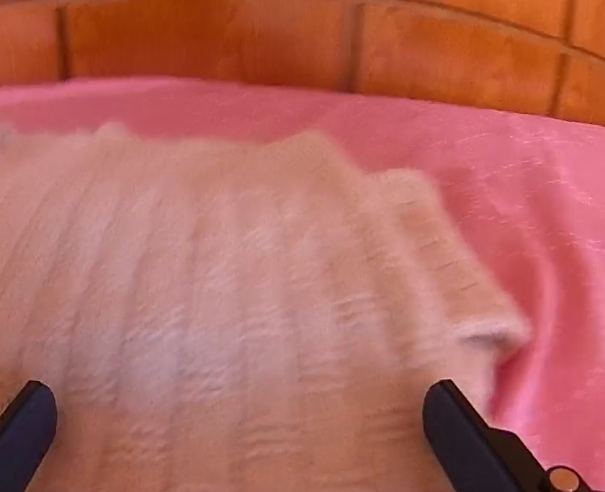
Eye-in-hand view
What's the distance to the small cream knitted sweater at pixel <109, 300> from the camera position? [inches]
about 5.3 in

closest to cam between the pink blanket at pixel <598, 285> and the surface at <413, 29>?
the pink blanket at pixel <598, 285>

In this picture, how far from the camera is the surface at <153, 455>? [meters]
about 0.102 m

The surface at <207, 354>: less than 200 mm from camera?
yes

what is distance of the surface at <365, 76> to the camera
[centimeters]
about 56.9 cm

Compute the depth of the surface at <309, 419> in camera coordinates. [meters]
about 0.118 m

